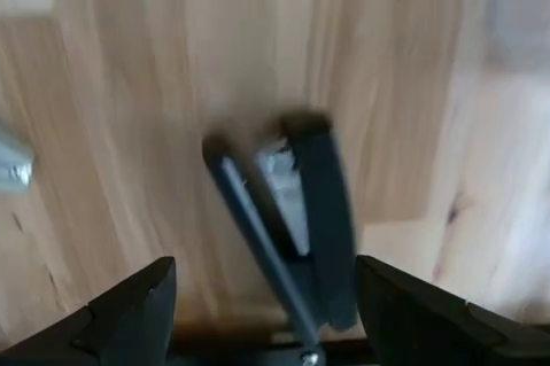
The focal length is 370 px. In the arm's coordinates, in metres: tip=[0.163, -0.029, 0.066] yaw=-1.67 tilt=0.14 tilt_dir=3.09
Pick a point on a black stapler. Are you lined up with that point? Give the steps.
Black stapler: at (292, 212)
Going straight down, the gripper lands at: (257, 170)
Error right in the image ≈ 0.016 m
Error up in the image ≈ -0.016 m
Image right, in the arm's axes = (cos(yaw), sin(yaw)) = (cos(-1.67), sin(-1.67)) = (-0.099, -0.995)
Image up, in the arm's axes = (-sin(yaw), cos(yaw)) = (0.995, -0.099)
Move = error right × image right + error up × image up = 0.016 × (-0.099, -0.995) + (-0.016) × (0.995, -0.099) = (-0.018, -0.014) m
Goal = tip + move = (0.163, -0.029) + (-0.018, -0.014) = (0.145, -0.043) m
Length of the move = √((-0.018)² + (-0.014)²) = 0.023 m
Lined up (within 0.02 m)? 0.023 ≥ 0.02, so no
